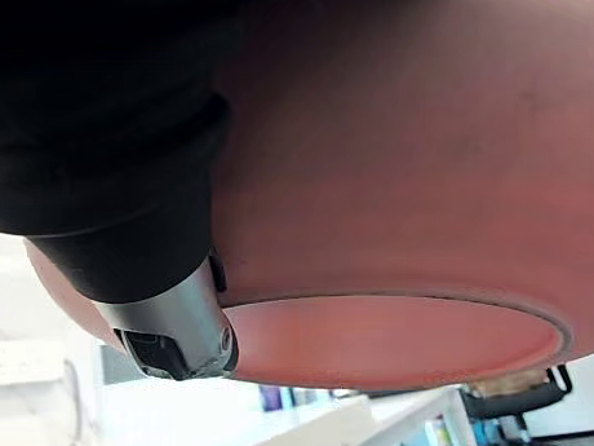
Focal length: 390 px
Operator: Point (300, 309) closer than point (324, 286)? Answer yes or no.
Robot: no
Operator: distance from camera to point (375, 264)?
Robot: 8.0 centimetres
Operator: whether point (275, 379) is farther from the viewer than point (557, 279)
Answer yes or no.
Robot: yes
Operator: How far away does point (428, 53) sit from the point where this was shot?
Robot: 7.9 centimetres
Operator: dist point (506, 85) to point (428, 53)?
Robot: 1.6 centimetres
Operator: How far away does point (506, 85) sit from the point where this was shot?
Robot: 8.2 centimetres
